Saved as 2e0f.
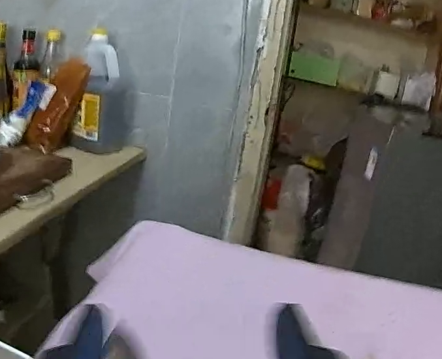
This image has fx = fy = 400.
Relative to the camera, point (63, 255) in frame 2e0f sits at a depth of 98.9 centimetres.
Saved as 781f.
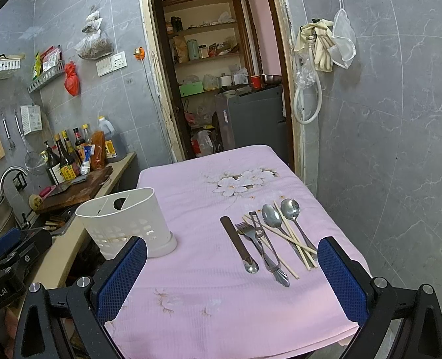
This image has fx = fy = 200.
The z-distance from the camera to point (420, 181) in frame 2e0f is 111.5 centimetres.
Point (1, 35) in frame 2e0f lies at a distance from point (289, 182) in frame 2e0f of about 132.0 centimetres.
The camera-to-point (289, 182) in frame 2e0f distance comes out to 177.9 centimetres.
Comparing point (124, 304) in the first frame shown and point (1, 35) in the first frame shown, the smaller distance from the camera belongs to point (124, 304) in the first frame shown.
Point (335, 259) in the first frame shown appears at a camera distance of 147.8 centimetres.
